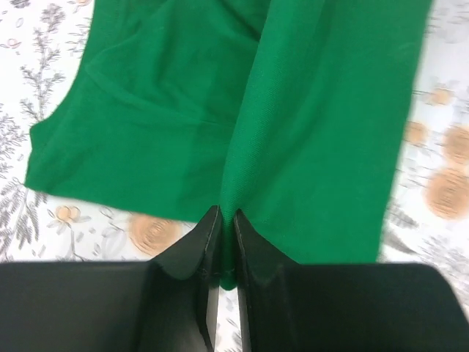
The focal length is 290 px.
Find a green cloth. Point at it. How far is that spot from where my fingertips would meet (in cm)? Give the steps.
Where the fingertips would meet: at (226, 213), depth: about 14.9 cm
Green cloth: at (264, 108), depth: about 15.0 cm
Ahead = object depth - fingertip depth = 15.0 - 14.9 = 0.1 cm
Right of the fingertips: about 2.0 cm
Down from the fingertips: about -5.5 cm
Straight-line distance = sqrt(ahead^2 + right^2 + down^2) = sqrt(0.1^2 + 2.0^2 + (-5.5)^2) = 5.9 cm
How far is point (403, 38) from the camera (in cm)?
23.0
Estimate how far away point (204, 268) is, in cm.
8.0
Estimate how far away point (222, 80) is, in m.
0.223
